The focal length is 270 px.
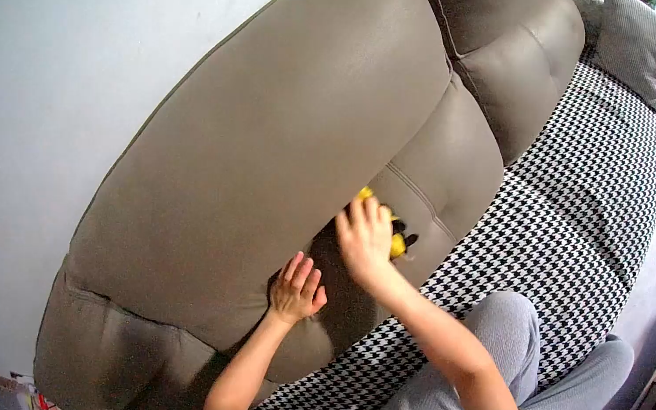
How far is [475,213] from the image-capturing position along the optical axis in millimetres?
522

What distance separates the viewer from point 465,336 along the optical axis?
325 millimetres

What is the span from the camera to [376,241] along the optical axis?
0.388m

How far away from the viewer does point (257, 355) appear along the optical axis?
0.429 m

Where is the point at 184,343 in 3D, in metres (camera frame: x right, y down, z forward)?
(-0.328, 0.322, 0.499)

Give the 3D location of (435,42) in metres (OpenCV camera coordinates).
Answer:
(0.171, -0.256, 0.349)

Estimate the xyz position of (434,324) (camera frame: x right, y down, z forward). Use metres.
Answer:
(0.147, 0.168, 0.330)

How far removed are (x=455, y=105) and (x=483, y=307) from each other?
0.375 meters

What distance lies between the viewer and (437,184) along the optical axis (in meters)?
0.455

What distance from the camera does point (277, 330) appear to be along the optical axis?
456 mm

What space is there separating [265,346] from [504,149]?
682 millimetres

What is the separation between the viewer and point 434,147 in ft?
1.446

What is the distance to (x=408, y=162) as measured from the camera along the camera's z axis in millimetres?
434

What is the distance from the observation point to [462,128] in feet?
1.510
